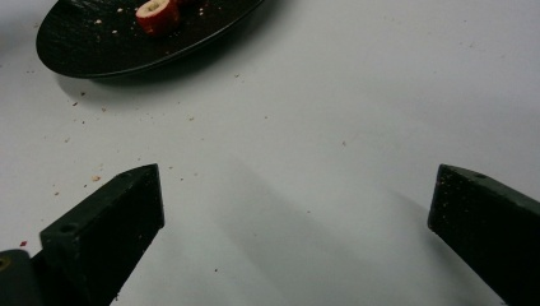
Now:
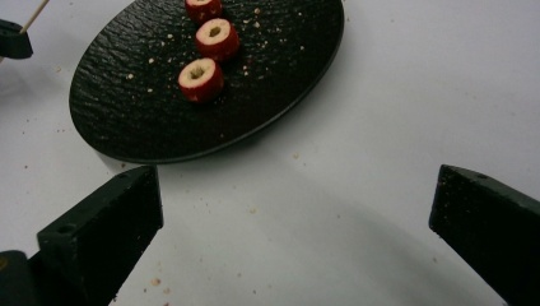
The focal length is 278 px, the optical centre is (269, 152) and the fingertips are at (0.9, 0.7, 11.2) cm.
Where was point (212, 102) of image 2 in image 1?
[167, 36]
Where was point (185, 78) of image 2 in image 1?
[142, 11]
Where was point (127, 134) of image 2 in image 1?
[86, 61]
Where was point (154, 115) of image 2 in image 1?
[115, 49]
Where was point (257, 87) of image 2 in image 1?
[209, 22]
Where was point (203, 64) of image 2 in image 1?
[159, 0]
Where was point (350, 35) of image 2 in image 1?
out of view
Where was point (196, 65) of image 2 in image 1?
[153, 2]
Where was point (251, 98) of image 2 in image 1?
[201, 29]
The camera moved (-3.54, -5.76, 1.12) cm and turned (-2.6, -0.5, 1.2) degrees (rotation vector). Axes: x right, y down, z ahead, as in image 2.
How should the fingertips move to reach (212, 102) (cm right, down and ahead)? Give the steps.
In image 1: (167, 36)
Lens distortion: small
With the camera's turn undone = (167, 36) rotated by (2.6, 0.5, -1.2) degrees = (165, 23)
Parallax in y = 23 - 102 = -79 px
Pixels from centre = 23 - 152 = -129 px
Depth = (focal length · move down - pixels from centre · move ahead) / parallax = (278 · (-5.76) - (-129) · 1.12) / (-79) = (-1601.28 - (-144.48)) / (-79) = -1456.8 / (-79) = 18.4 cm
Right of the camera = (x - centre x) · depth / focal length = (212 - 269) · 18.4 / 278 = -3.8 cm
Down from the camera = (y - centre y) · depth / focal length = (102 - 152) · 18.4 / 278 = -3.3 cm
From the fingertips = (right, down, depth) - fingertips = (-3.8, -3.3, 18.4) - (0.9, 0.7, 11.2) = (-4.7, -4.0, 7.2) cm
Between the fingers? no
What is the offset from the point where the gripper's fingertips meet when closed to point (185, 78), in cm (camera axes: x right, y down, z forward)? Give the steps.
In image 1: (142, 11)
Lens distortion: small
With the camera's turn undone = (142, 11) rotated by (2.6, 0.5, -1.2) degrees = (139, -2)
Parallax in y = -2 - 78 = -80 px
Pixels from centre = -2 - 152 = -154 px
Depth = (focal length · move down - pixels from centre · move ahead) / parallax = (278 · (-5.76) - (-154) · 1.12) / (-80) = (-1601.28 - (-172.48)) / (-80) = -1428.8 / (-80) = 17.9 cm
Right of the camera = (x - centre x) · depth / focal length = (185 - 269) · 17.9 / 278 = -5.4 cm
Down from the camera = (y - centre y) · depth / focal length = (78 - 152) · 17.9 / 278 = -4.8 cm
From the fingertips = (right, down, depth) - fingertips = (-5.4, -4.8, 17.9) - (0.9, 0.7, 11.2) = (-6.3, -5.5, 6.7) cm
Between the fingers? no
